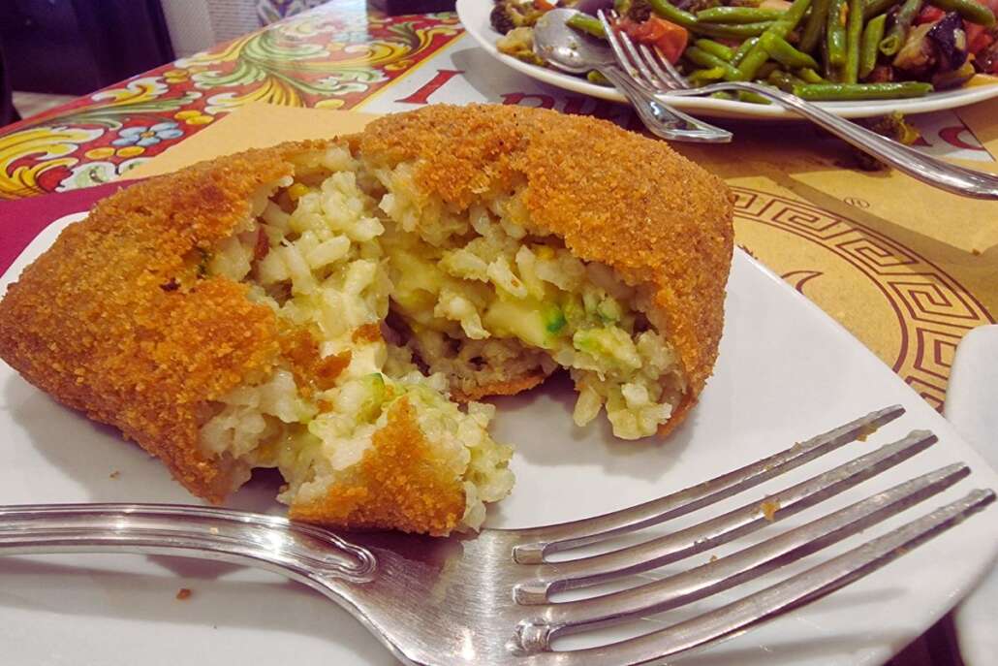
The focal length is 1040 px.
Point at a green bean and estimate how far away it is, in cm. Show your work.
Position in the image: (862, 91)
Edge pixels: (794, 92), (931, 89)
Size in the image = sqrt((931 - 794)**2 + (92 - 89)**2) = 137 px
True size ~ 5.5 cm
Depth = focal length * true size / size in the image = 1040 * 5.5 / 137 = 41.8 cm
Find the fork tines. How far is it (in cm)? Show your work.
Position in the image: (640, 58)
Edge pixels: (597, 12), (677, 89)
Size in the image = sqrt((677 - 597)**2 + (89 - 12)**2) = 111 px
True size ~ 4.7 cm
Depth = focal length * true size / size in the image = 1040 * 4.7 / 111 = 44.0 cm
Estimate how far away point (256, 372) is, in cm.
24.4
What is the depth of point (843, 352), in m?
0.272
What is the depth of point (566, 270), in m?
0.269
